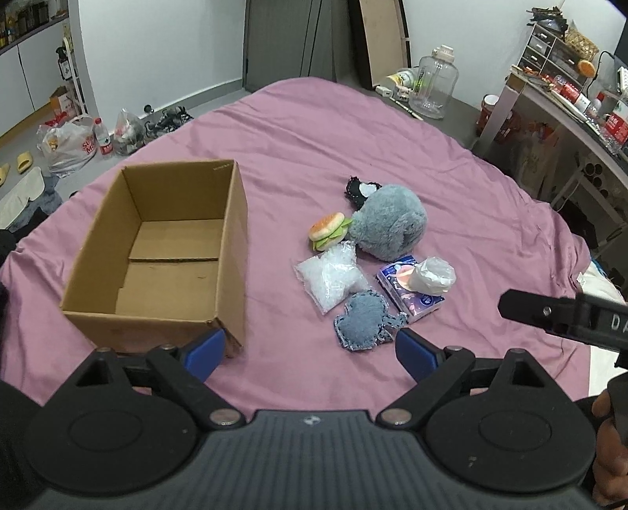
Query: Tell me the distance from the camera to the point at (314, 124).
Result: 52.8 cm.
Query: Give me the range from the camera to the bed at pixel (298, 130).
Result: 50.9 cm.
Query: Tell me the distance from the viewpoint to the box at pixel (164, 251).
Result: 33.1 cm.
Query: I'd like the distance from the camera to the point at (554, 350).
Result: 29.8 cm.
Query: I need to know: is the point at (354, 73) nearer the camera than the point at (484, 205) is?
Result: No.
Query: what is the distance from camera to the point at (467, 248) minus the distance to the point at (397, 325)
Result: 10.9 cm.
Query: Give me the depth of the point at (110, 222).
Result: 27.3 cm.
